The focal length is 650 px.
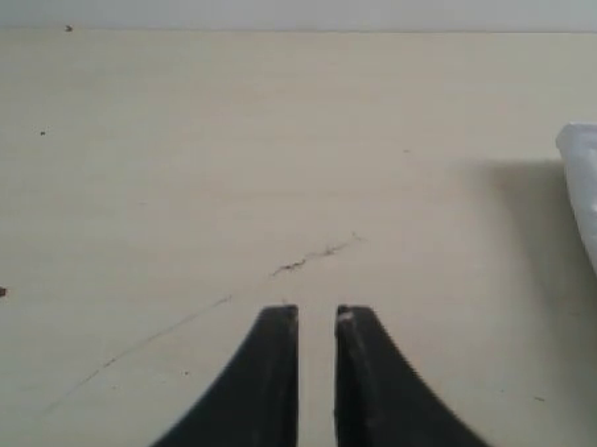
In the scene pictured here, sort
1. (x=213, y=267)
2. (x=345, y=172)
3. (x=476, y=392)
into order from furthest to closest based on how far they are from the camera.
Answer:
(x=345, y=172), (x=213, y=267), (x=476, y=392)

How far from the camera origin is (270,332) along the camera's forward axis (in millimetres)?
104

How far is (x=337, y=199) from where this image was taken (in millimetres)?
437

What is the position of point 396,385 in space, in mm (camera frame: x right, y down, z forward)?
(13, 22, 88)

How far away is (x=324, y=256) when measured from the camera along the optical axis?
39.3 centimetres

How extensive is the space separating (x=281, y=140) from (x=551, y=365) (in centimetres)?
25.6

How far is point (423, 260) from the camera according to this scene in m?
0.390

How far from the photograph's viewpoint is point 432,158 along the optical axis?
18.79 inches

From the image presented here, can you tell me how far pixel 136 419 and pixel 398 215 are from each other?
20.4 cm

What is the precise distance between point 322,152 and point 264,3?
0.775 ft

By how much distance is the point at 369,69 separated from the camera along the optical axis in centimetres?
59.7

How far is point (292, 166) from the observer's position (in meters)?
0.468

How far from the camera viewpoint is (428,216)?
0.423m

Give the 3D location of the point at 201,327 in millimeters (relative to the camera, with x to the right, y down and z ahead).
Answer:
(-51, 55, 350)

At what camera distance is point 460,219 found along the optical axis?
0.421 meters

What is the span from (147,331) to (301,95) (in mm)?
279

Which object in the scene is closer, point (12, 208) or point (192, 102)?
point (12, 208)

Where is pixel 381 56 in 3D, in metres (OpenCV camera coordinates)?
(0.080, -0.163, 0.620)

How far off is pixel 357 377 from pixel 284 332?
0.016m

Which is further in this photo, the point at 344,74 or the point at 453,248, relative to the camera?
the point at 344,74

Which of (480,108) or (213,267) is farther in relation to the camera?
(480,108)

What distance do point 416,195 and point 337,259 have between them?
0.087 m

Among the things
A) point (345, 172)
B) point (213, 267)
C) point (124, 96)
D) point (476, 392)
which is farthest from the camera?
point (124, 96)
